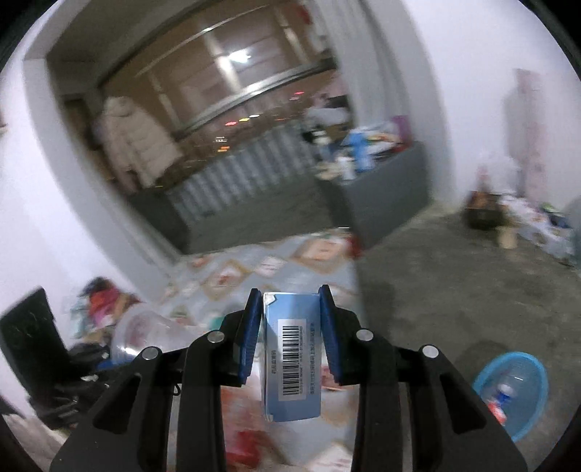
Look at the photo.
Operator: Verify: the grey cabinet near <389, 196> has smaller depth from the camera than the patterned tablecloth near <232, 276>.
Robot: No
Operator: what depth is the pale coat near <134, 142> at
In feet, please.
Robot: 5.1 ft
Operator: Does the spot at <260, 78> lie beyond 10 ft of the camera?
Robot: No
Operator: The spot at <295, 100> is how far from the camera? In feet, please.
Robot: 6.5 ft
